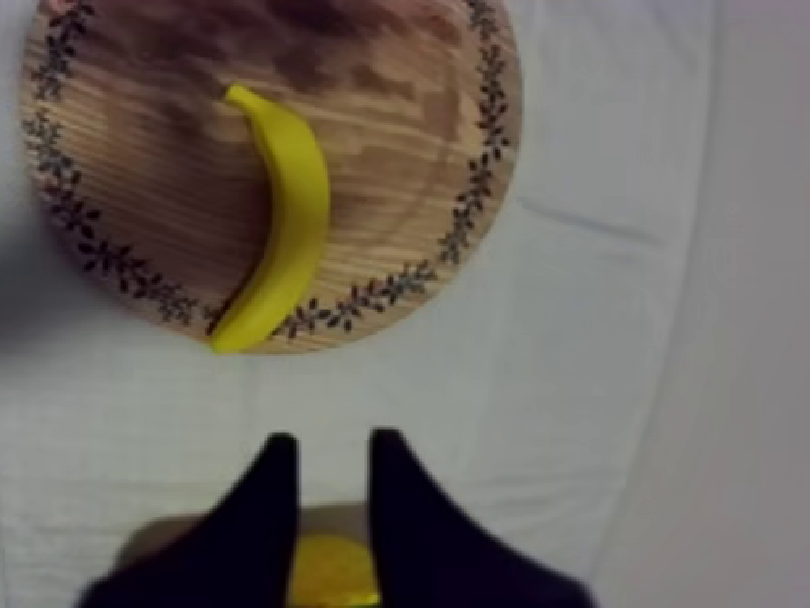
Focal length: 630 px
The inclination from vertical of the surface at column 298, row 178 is 75 degrees.
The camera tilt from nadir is 30 degrees.
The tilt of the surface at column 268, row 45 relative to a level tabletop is 2 degrees.
